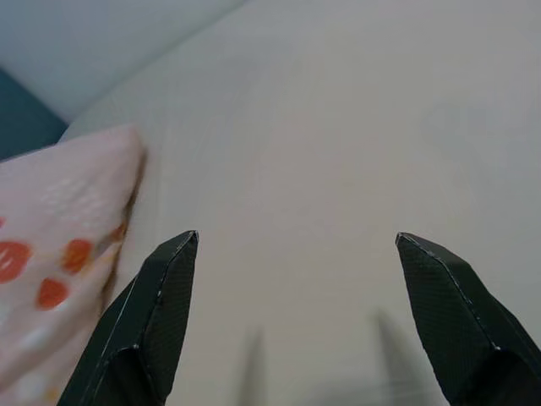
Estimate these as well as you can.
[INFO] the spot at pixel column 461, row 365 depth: 7.4 centimeters
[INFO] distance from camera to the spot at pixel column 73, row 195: 37.0 centimeters
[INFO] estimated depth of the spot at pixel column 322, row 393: 16.8 centimeters
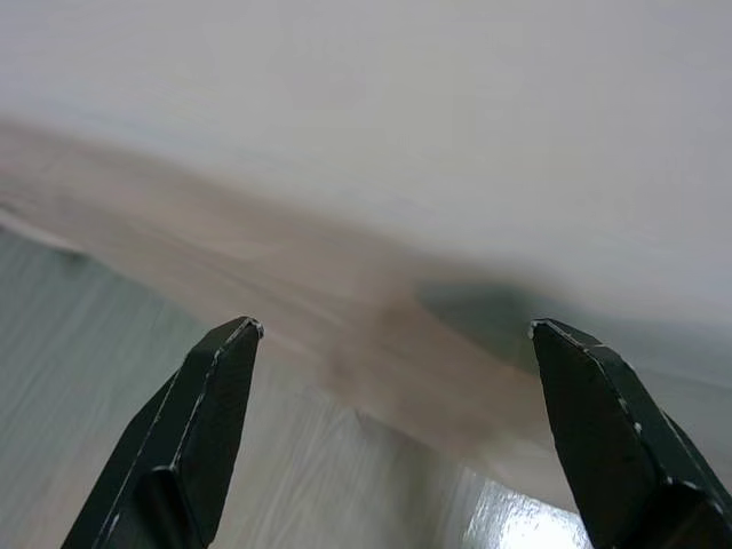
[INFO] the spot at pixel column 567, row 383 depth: 9.2 centimeters
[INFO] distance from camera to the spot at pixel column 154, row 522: 6.6 centimeters
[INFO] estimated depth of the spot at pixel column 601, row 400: 8.0 centimeters
